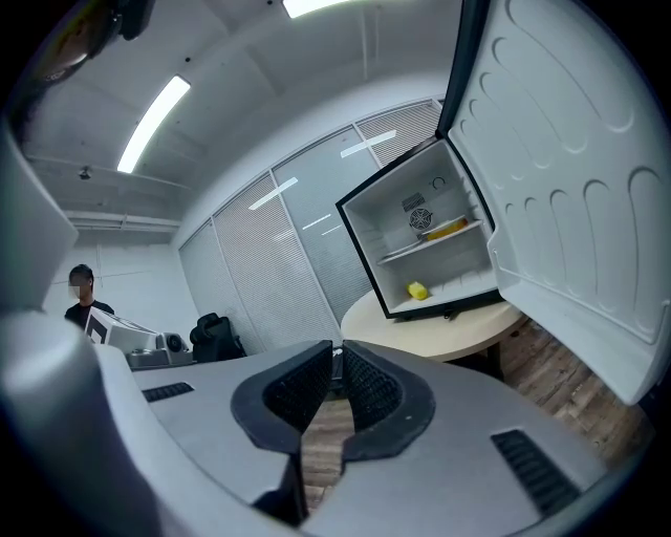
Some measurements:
**Question:** Judging by depth only, is the spot at (286, 219) nearer to the viewer than the corn located at (416, 291)?
**Answer:** no

**Question:** i need the depth for the spot at (386, 229)
**Answer:** 2.1 feet

**Question:** What's the depth of the spot at (286, 226) in this frame?
**Answer:** 5.4 feet

**Question:** Find the depth of the spot at (306, 208).
**Answer:** 5.2 feet

**Question:** Give me the range from the camera to the spot at (209, 346).
**Answer:** 4.0 feet

**Question:** Determine the distance from the spot at (286, 219) to the corn located at (416, 291).
**Answer:** 5.0 feet

**Question:** I'd like to know the distance between the spot at (286, 226) and the spot at (306, 208).
**Answer:** 1.0 feet

